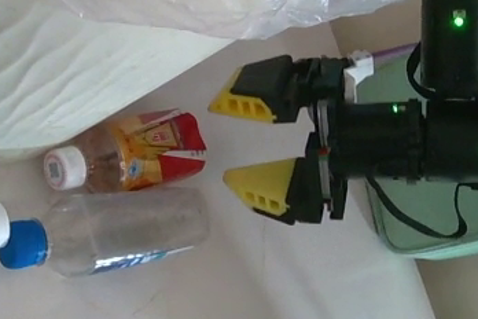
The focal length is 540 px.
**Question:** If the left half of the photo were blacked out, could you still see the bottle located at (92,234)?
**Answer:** No

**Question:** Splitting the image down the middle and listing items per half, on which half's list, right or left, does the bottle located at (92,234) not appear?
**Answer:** Right

